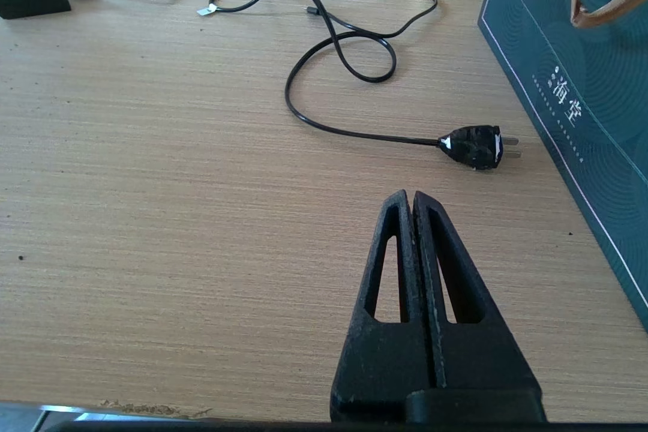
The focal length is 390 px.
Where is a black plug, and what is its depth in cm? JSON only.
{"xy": [474, 144], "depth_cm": 26.4}
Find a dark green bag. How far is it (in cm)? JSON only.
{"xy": [636, 87], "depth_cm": 20.5}
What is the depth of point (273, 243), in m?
0.245
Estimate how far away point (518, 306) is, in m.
0.229
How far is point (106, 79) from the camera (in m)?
0.316
